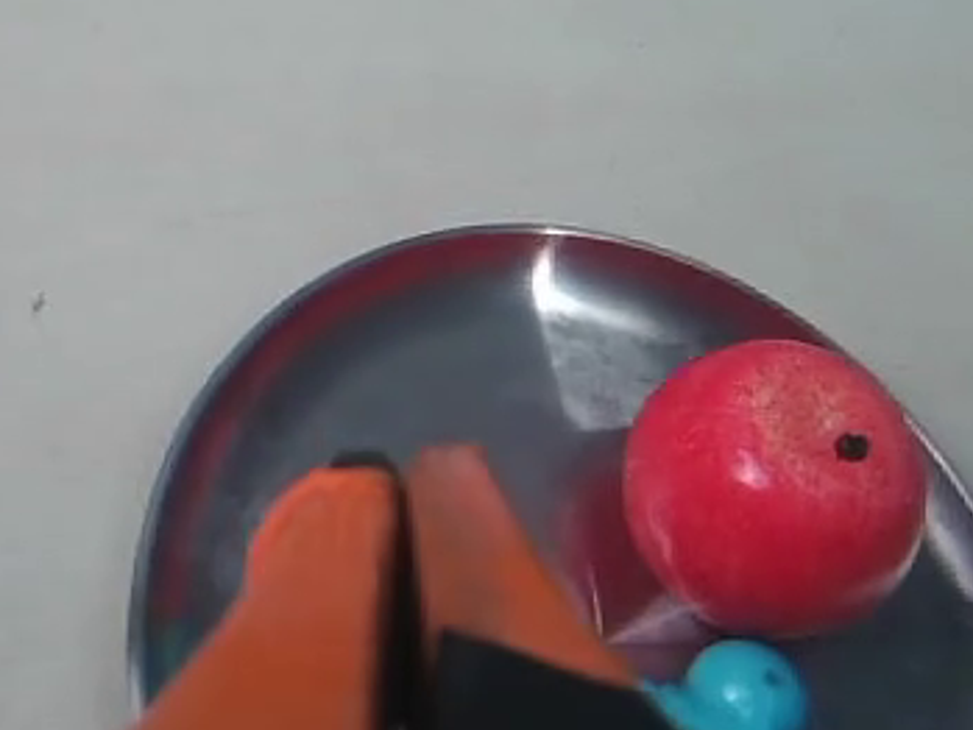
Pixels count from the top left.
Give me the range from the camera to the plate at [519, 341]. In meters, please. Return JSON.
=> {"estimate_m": 0.427}
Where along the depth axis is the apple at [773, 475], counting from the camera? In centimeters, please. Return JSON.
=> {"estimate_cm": 34.6}
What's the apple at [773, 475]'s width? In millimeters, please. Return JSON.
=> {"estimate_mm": 76}
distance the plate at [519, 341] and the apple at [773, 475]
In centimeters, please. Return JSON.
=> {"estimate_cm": 10.1}
